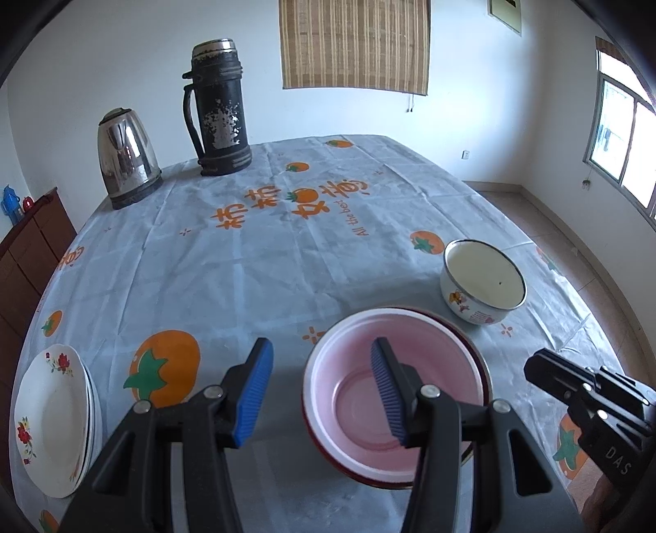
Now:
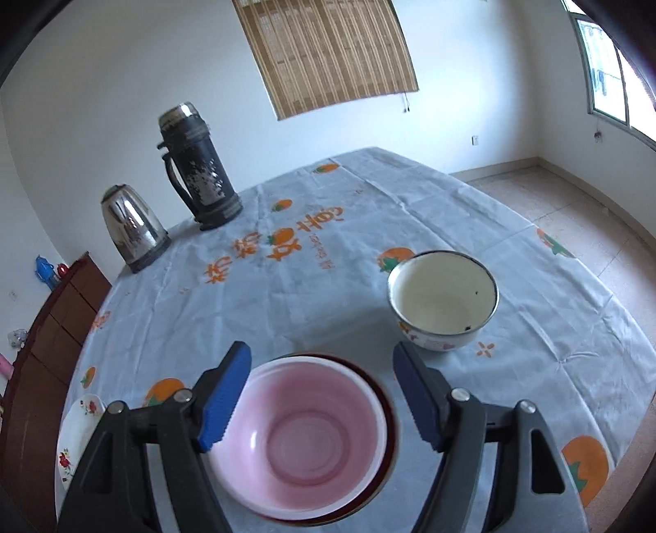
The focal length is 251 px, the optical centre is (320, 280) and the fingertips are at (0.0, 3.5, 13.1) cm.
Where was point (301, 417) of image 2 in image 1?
[372, 375]
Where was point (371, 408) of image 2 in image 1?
[466, 361]
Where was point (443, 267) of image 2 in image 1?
[480, 255]
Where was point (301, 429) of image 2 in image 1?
[372, 389]
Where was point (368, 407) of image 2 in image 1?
[463, 360]
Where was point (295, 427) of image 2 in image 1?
[365, 388]
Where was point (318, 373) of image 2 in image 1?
[410, 327]
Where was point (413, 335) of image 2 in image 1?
[465, 306]
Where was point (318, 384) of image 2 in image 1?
[405, 339]
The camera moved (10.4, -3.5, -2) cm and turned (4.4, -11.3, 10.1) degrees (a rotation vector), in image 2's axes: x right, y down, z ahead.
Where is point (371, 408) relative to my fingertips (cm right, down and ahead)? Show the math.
Same point in image 1: (466, 361)
Lens distortion: too large to triangulate
Depth by eye ≈ 13.8 cm
Right of the camera ≈ 3.1 cm
Down from the camera ≈ 7.9 cm
From the fingertips = (right, down, depth) - fingertips = (3.1, 7.9, 13.8) - (0.0, 3.5, 13.1) = (3.1, 4.4, 0.7) cm
Between the fingers? no
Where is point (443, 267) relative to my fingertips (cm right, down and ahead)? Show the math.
Same point in image 1: (480, 255)
Lens distortion: too large to triangulate
Depth by eye ≈ 24.0 cm
Right of the camera ≈ 12.7 cm
Down from the camera ≈ -1.4 cm
From the fingertips = (right, down, depth) - fingertips = (12.7, -1.4, 24.0) - (0.0, 3.5, 13.1) = (12.7, -4.9, 10.9) cm
Between the fingers? no
